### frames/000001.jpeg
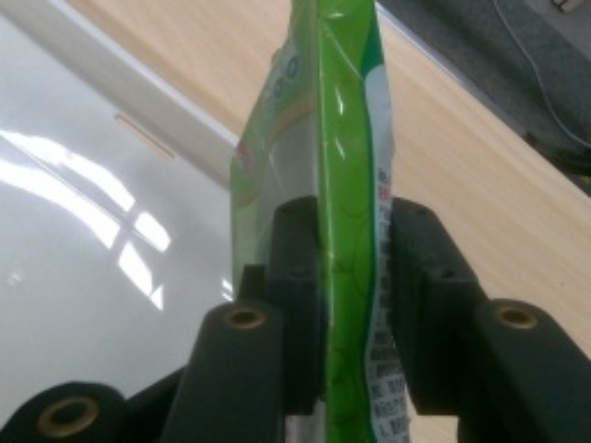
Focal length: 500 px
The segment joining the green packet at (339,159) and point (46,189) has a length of 7.3 inches.
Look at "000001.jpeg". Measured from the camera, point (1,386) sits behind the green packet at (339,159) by 4.7 inches.
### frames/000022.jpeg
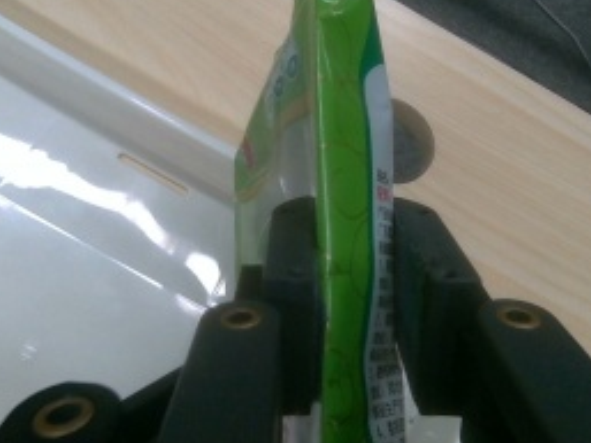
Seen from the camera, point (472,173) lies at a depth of 10.2 inches.
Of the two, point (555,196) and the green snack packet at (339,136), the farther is point (555,196).
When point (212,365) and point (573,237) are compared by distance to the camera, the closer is point (212,365).
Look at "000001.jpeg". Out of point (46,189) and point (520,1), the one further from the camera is point (520,1).
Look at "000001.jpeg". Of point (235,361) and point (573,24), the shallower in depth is point (235,361).
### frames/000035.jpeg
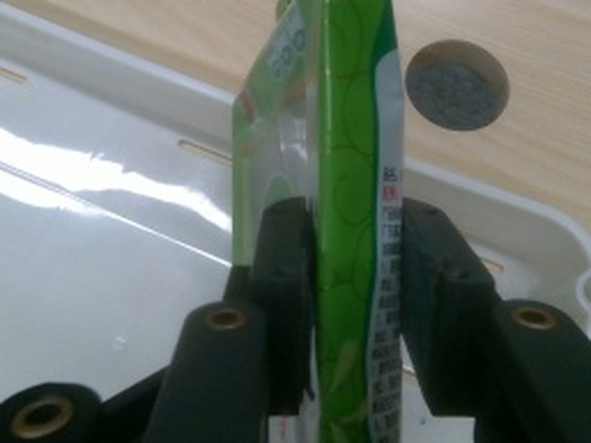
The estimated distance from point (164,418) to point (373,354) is 1.7 inches.
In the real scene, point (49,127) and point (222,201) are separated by 3.4 inches, point to point.
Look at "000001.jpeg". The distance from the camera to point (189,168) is 9.9 inches.
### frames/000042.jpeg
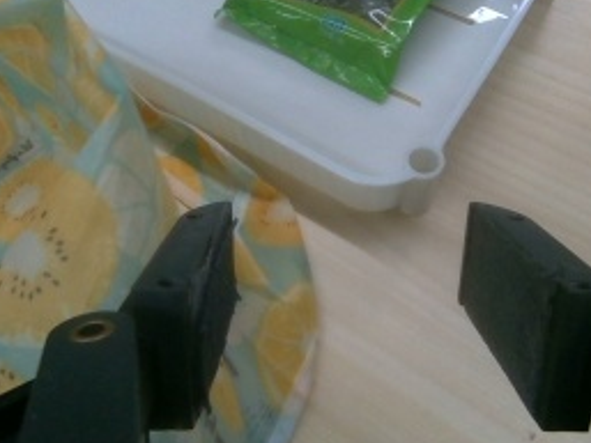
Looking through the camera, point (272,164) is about 10.0 inches away.
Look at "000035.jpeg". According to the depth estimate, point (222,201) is 8.5 inches from the camera.
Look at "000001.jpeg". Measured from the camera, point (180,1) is 10.7 inches away.
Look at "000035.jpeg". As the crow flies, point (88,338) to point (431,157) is 6.4 inches.
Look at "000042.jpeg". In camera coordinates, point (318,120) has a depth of 10.2 inches.
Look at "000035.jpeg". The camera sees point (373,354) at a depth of 3.4 inches.
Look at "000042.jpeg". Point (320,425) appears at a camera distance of 8.1 inches.
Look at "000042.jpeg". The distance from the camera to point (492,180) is 9.4 inches.
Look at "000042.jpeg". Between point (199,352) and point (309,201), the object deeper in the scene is point (309,201).
